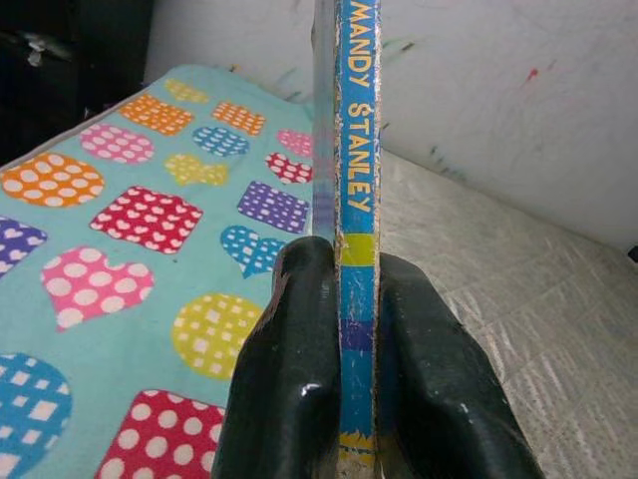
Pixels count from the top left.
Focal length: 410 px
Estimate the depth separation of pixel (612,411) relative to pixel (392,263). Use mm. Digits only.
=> 630
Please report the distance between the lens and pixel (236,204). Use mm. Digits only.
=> 732
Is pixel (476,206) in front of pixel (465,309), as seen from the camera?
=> No
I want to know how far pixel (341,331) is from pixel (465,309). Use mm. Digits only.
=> 754
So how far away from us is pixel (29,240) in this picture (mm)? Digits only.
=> 504
